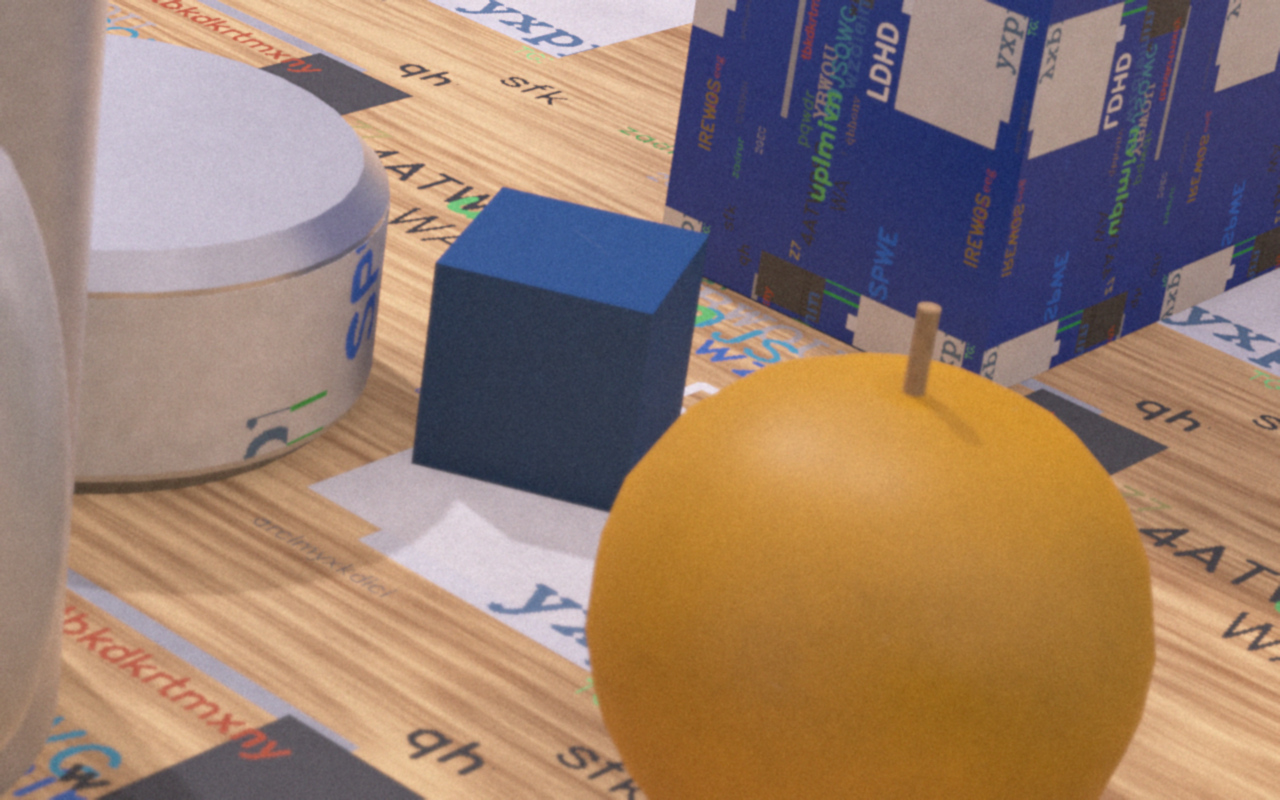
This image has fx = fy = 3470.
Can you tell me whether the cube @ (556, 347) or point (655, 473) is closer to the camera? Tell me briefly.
That would be point (655, 473).
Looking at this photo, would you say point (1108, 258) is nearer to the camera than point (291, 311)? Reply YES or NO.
NO
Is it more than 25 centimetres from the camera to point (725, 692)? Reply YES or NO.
YES
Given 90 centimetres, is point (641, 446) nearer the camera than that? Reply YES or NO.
YES
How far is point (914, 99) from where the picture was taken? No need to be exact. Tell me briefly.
It's about 50 centimetres away.
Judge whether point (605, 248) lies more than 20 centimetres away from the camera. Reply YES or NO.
YES
